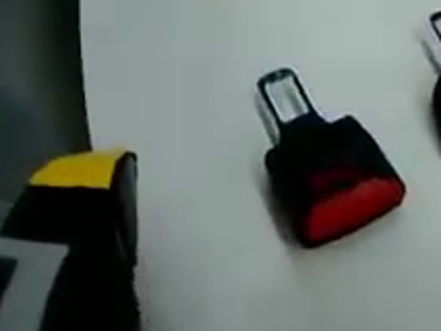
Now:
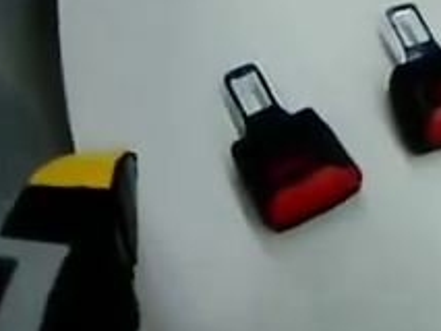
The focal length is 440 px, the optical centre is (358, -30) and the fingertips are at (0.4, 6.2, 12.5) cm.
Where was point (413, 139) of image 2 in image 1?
out of view
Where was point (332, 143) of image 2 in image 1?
[374, 154]
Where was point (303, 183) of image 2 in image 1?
[341, 195]
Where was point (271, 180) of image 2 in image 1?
[306, 192]
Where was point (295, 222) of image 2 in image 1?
[330, 237]
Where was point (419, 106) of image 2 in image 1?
out of view
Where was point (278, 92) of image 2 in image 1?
[314, 98]
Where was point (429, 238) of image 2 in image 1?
out of view
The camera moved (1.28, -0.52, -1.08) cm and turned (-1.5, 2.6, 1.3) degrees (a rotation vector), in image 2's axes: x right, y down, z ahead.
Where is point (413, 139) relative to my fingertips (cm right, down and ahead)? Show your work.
Same point in image 1: out of view, so can't triangulate
Estimated depth ≈ 21.2 cm
Right of the camera ≈ 2.8 cm
Down from the camera ≈ 8.7 cm
From the fingertips = (right, down, depth) − fingertips = (2.8, 8.7, 21.2) − (0.4, 6.2, 12.5) = (2.4, 2.5, 8.7) cm
Between the fingers? no
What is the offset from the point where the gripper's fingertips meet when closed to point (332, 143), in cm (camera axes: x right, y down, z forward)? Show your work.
Same point in image 1: (374, 154)
Lens distortion: too large to triangulate
Estimated depth ≈ 18.8 cm
Right of the camera ≈ -1.2 cm
Down from the camera ≈ 7.9 cm
From the fingertips = (right, down, depth) − fingertips = (-1.2, 7.9, 18.8) − (0.4, 6.2, 12.5) = (-1.6, 1.7, 6.3) cm
Between the fingers? no
